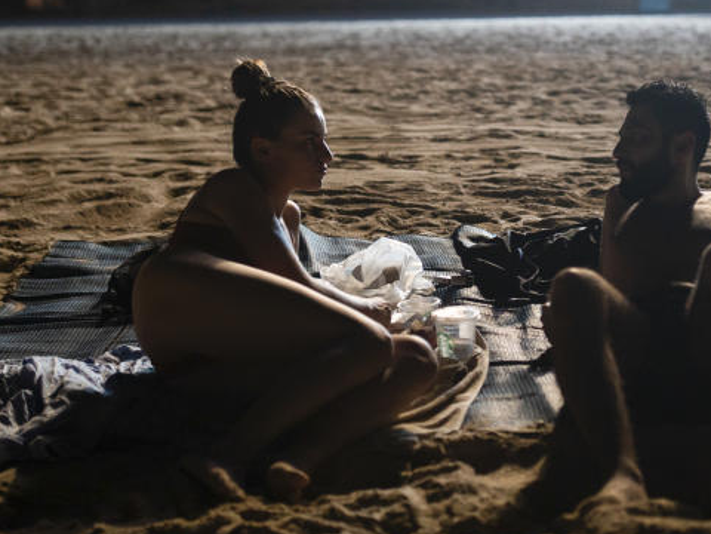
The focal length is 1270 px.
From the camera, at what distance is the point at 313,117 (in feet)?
11.0

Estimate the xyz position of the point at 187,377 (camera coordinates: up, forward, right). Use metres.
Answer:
(-0.29, 3.54, -0.45)

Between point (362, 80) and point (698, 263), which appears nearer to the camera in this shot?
point (698, 263)

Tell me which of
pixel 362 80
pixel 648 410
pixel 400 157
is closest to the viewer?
pixel 648 410

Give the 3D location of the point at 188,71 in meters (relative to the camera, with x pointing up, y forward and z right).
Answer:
(2.29, 14.96, -1.94)

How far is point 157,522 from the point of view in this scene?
120 inches

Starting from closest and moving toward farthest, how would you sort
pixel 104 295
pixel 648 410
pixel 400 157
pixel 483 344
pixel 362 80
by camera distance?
pixel 648 410
pixel 483 344
pixel 104 295
pixel 400 157
pixel 362 80

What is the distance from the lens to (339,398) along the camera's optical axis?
3350 millimetres

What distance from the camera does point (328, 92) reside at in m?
12.1

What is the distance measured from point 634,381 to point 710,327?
251 mm

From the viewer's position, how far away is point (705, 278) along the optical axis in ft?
9.48

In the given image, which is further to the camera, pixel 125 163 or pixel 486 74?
pixel 486 74

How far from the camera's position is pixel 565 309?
9.56ft

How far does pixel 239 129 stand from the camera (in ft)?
11.0

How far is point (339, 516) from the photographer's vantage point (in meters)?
2.97

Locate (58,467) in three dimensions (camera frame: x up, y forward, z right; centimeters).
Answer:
(-51, 342, -75)

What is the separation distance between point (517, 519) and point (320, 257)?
252 cm

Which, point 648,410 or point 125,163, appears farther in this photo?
point 125,163

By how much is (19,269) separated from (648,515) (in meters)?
3.54

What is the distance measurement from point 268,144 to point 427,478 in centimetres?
94

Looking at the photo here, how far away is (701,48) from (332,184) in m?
12.1

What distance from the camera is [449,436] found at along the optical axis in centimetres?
340

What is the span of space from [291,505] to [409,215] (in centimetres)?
336
